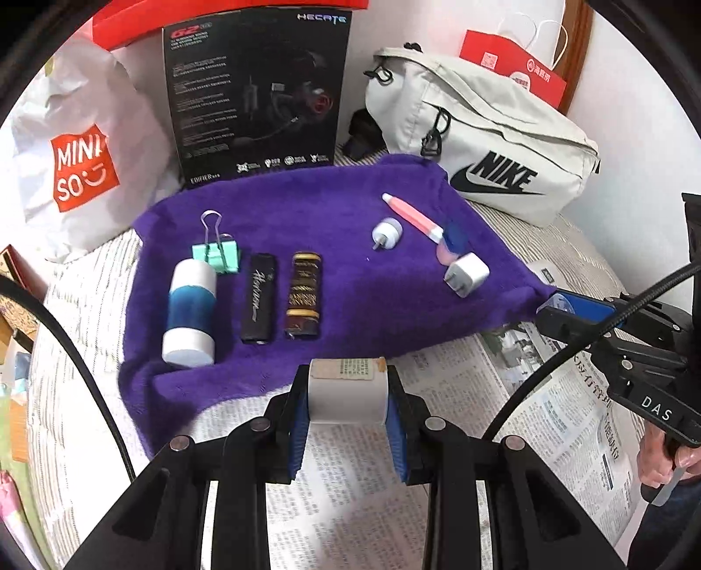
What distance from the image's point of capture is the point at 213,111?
22.2 cm

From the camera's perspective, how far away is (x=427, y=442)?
2.86 inches

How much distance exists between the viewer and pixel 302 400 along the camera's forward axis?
0.312 ft

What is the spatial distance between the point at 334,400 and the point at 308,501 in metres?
0.089

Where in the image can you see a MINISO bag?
[79,145]

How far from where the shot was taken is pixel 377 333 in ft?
0.529

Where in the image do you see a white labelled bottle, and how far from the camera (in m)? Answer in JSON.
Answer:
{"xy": [346, 390], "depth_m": 0.100}

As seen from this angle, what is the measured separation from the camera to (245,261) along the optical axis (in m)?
0.225

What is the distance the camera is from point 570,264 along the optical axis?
0.967 feet

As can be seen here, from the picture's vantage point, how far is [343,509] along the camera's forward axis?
12.8 centimetres

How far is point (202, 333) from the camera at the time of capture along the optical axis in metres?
0.152

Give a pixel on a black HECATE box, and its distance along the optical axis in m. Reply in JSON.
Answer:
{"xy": [254, 92], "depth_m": 0.223}

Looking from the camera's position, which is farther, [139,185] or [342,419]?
[139,185]

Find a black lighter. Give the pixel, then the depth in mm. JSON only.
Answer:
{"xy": [259, 305], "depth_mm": 189}

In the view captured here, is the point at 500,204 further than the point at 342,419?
Yes

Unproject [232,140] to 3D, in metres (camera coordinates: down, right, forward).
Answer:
(-0.202, -0.140, 0.265)

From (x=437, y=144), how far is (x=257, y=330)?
289mm

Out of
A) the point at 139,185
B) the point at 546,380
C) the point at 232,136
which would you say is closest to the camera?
the point at 546,380

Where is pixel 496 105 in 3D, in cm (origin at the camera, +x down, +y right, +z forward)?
(-27.5, 20.8, 25.0)

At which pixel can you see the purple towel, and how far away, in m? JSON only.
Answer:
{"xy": [342, 272], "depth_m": 0.228}

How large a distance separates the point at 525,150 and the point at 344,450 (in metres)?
0.393

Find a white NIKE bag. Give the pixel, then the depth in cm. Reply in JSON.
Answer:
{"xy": [482, 132], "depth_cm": 25.4}

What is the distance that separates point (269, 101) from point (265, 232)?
16.8 centimetres
